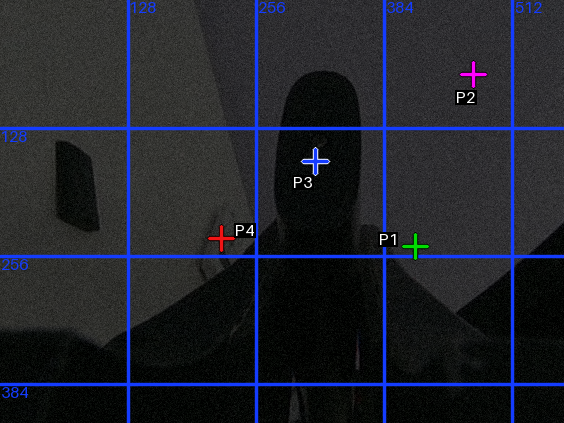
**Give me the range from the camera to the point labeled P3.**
~93 millimetres

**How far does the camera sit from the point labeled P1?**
~839 millimetres

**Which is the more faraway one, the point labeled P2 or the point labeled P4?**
the point labeled P2

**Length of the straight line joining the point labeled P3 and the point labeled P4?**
~563 millimetres

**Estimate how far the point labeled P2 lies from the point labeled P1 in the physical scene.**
~273 millimetres

